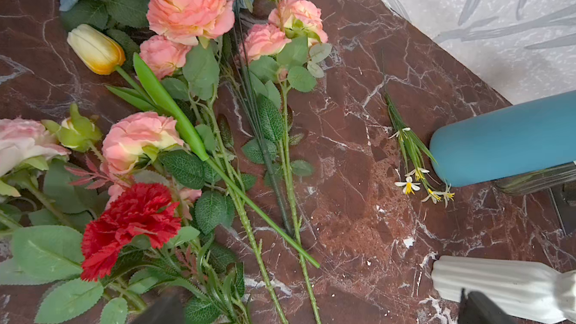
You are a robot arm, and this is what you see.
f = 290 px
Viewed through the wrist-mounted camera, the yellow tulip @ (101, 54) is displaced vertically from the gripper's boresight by 3.9 centimetres up.
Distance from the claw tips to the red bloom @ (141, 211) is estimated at 17.9 centimetres.
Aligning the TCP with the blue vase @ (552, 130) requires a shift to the right.
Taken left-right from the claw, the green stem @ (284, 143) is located 4.5 centimetres left.
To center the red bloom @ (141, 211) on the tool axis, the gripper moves 13.3 centimetres left and 5.0 centimetres down.
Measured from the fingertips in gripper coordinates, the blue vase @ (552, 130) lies 27.3 centimetres right, 5.1 centimetres down and 24.6 centimetres forward.
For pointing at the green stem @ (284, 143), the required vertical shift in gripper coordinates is down.
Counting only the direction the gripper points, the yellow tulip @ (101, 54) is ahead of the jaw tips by 20.9 centimetres.
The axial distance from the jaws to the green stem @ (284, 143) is 25.8 centimetres.
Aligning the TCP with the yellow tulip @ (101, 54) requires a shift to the left.
